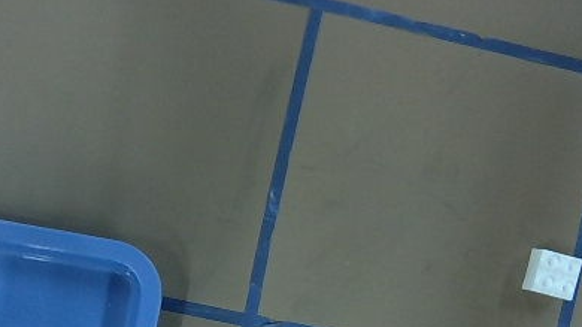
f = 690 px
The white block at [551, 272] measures 3.8 cm across.
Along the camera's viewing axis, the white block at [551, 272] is 51.9 cm out.
